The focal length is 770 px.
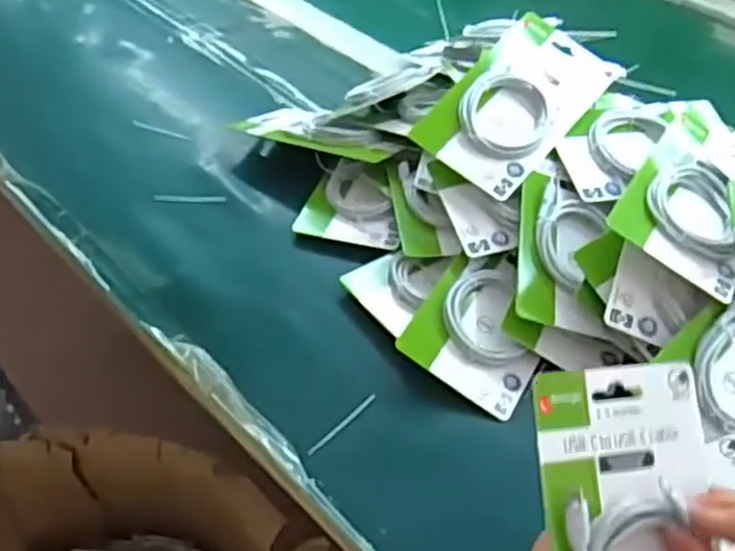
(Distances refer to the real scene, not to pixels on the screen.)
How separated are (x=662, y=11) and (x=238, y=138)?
27.36 inches

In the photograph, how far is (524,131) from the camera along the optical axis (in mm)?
642

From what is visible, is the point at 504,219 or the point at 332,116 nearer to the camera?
the point at 504,219

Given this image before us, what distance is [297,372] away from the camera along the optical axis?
609 millimetres

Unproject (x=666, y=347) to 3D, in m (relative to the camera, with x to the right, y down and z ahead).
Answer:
(0.214, 0.051, 0.540)

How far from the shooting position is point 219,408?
1.881 feet

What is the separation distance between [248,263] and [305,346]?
0.111 meters

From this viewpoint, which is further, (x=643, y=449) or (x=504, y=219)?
(x=504, y=219)

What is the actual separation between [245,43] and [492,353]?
549 millimetres

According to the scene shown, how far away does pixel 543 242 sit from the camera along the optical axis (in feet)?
1.963

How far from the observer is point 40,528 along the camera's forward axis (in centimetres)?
108.7

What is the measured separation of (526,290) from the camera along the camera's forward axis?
59.6 centimetres

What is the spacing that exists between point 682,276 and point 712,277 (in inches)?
0.84

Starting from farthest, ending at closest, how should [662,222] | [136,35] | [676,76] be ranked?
[676,76] → [136,35] → [662,222]

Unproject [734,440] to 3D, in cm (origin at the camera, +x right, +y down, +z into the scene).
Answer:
(24.6, 11.0, 50.6)

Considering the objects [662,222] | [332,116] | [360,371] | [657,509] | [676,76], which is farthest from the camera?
[676,76]

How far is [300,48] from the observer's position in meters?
0.926

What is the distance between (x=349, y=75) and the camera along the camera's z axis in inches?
34.66

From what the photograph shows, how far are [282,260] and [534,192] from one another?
0.228m

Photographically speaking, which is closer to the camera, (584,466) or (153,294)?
(584,466)

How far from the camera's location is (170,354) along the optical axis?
23.67 inches

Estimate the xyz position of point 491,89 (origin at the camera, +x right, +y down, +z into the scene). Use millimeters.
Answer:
(109, -162, 659)

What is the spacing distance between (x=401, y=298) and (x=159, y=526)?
0.631 m
